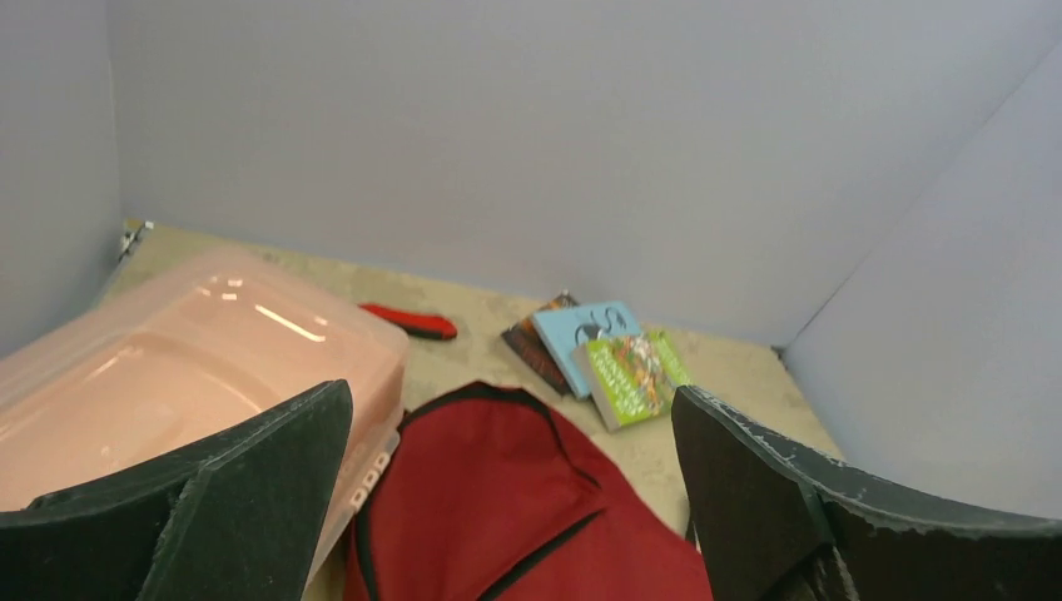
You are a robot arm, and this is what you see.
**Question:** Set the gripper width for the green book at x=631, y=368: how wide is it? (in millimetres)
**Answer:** about 131 mm

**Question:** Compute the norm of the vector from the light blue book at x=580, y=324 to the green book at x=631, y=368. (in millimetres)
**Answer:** about 110 mm

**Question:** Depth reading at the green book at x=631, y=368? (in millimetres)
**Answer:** about 817 mm

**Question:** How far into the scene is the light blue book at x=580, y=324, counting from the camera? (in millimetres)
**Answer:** about 867 mm

